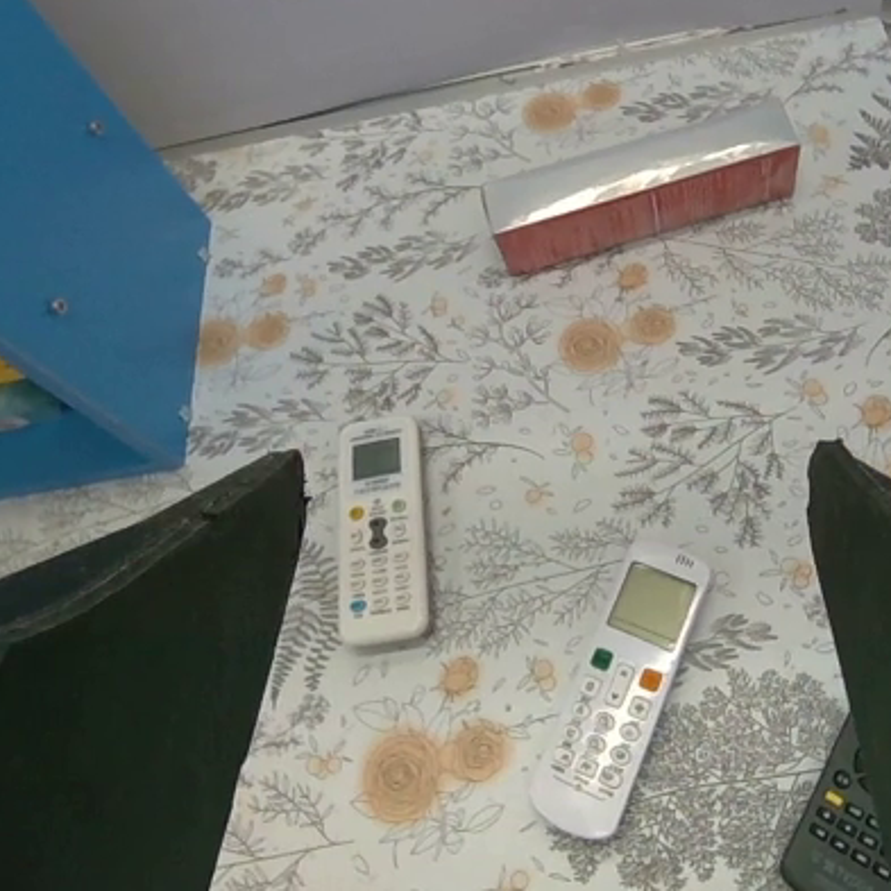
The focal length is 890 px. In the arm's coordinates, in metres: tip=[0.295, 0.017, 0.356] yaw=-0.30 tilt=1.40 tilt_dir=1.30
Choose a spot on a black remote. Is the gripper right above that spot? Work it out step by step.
Black remote: at (837, 846)
Going straight down, the gripper lands at: (680, 739)
Error right in the picture ~ 0.067 m
Error up in the picture ~ -0.048 m
Picture right, in the arm's axes = (cos(yaw), sin(yaw)) = (cos(-0.30), sin(-0.30)) = (0.955, -0.296)
Picture up, in the arm's axes = (-sin(yaw), cos(yaw)) = (0.296, 0.955)
Move = error right * picture right + error up * picture up = 0.067 * (0.955, -0.296) + (-0.048) * (0.296, 0.955) = (0.050, -0.066) m
Target = tip + move = (0.295, 0.017) + (0.050, -0.066) = (0.345, -0.049) m
Length of the move = sqrt(0.050**2 + (-0.066)**2) = 0.083 m
Lined up (within 0.02 m)? 0.083 >= 0.02, so no
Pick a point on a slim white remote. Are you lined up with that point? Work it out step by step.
Slim white remote: at (590, 765)
Going straight down, the gripper lands at: (680, 739)
Error right in the picture ~ -0.042 m
Error up in the picture ~ -0.013 m
Picture right, in the arm's axes = (cos(yaw), sin(yaw)) = (cos(-0.30), sin(-0.30)) = (0.955, -0.296)
Picture up, in the arm's axes = (-sin(yaw), cos(yaw)) = (0.296, 0.955)
Move = error right * picture right + error up * picture up = -0.042 * (0.955, -0.296) + (-0.013) * (0.296, 0.955) = (-0.044, 0.000) m
Target = tip + move = (0.295, 0.017) + (-0.044, 0.000) = (0.251, 0.017) m
Length of the move = sqrt((-0.044)**2 + 0.000**2) = 0.044 m
Lined up (within 0.02 m)? 0.044 >= 0.02, so no
